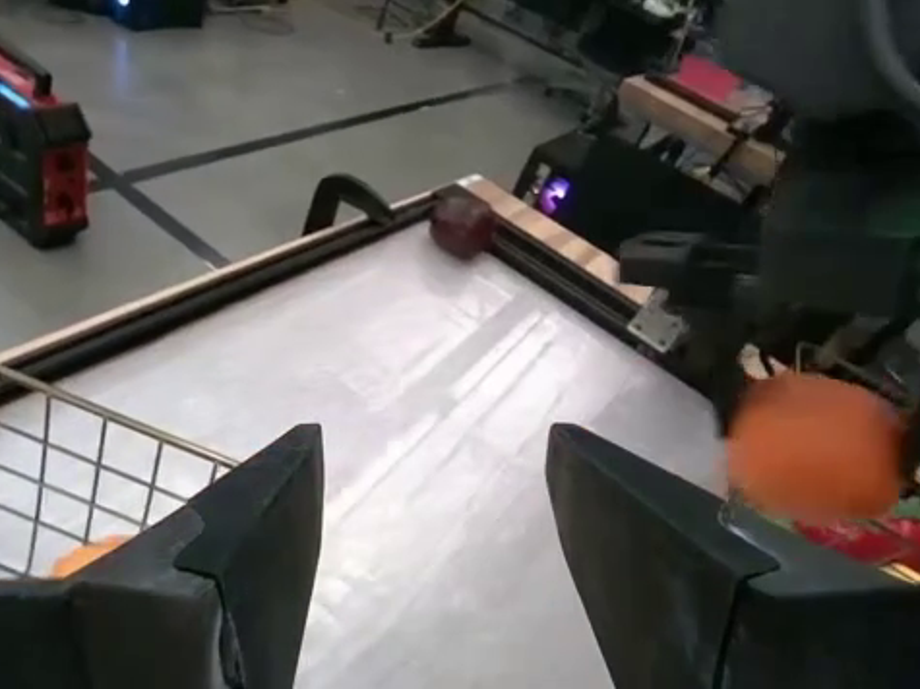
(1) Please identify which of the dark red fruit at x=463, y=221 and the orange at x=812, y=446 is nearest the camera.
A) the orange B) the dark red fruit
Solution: A) the orange
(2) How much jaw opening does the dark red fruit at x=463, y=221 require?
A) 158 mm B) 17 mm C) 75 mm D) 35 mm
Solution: C) 75 mm
